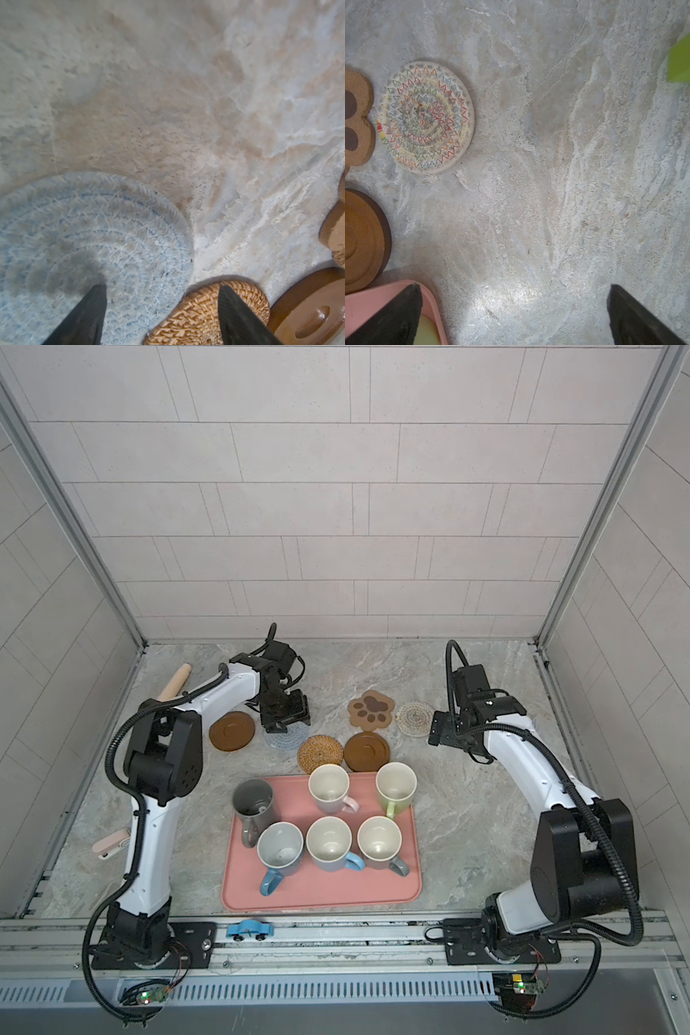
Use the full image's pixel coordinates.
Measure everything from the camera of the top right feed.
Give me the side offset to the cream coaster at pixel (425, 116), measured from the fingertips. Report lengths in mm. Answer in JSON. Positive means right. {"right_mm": -94}
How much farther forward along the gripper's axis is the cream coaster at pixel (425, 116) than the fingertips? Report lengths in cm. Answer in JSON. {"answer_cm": 15.2}
